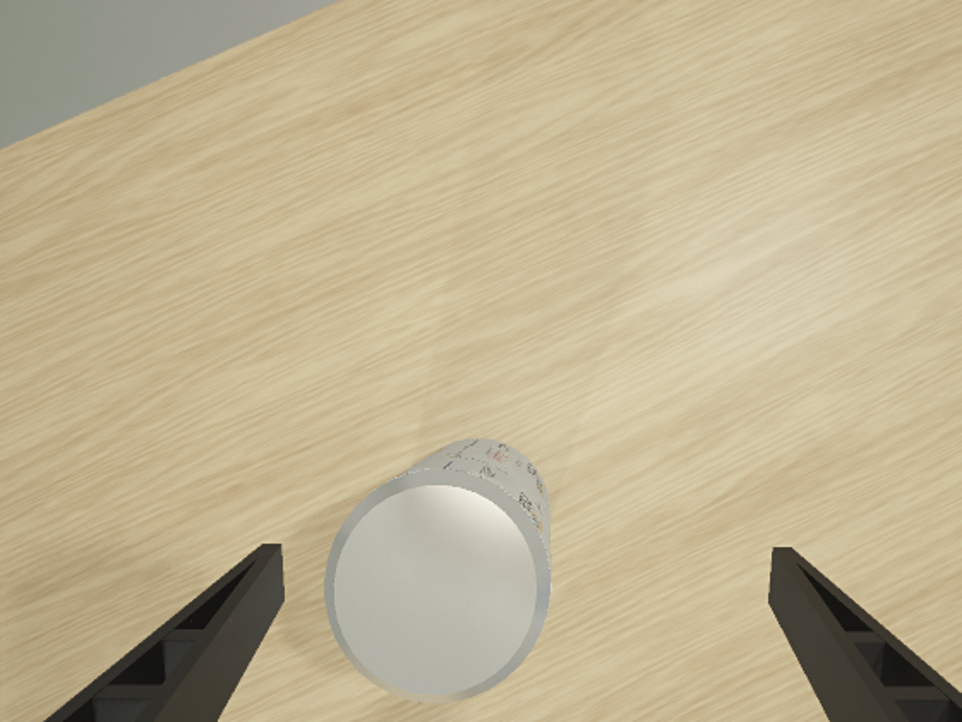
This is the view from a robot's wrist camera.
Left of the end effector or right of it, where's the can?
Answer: left
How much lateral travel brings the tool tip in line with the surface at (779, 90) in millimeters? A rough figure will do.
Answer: About 120mm right.
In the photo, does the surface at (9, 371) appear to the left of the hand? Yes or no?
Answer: Yes
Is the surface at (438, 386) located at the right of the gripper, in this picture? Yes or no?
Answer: No
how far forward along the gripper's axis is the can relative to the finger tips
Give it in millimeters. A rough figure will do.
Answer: 55mm from the fingertips.
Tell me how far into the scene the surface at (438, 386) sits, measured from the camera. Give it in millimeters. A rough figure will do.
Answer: Maybe 330mm.
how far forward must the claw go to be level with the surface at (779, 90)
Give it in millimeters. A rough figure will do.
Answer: Close to 224mm.
